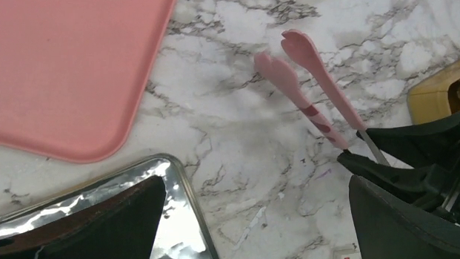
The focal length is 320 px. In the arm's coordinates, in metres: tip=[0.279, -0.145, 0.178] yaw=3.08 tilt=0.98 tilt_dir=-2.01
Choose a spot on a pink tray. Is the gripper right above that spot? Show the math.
Pink tray: at (61, 19)
Spot straight below the gripper: (173, 164)
Error right in the picture ≈ -0.086 m
Error up in the picture ≈ 0.115 m
Picture right, in the arm's axes = (cos(yaw), sin(yaw)) = (cos(3.08), sin(3.08)) = (-0.998, 0.062)
Picture up, in the arm's axes = (-sin(yaw), cos(yaw)) = (-0.062, -0.998)
Move = error right * picture right + error up * picture up = -0.086 * (-0.998, 0.062) + 0.115 * (-0.062, -0.998) = (0.079, -0.120) m
Goal = tip + move = (0.279, -0.145) + (0.079, -0.120) = (0.358, -0.265) m
Distance to move = sqrt(0.079^2 + (-0.120)^2) = 0.144 m
Lined up (within 0.02 m)? 0.144 >= 0.02, so no
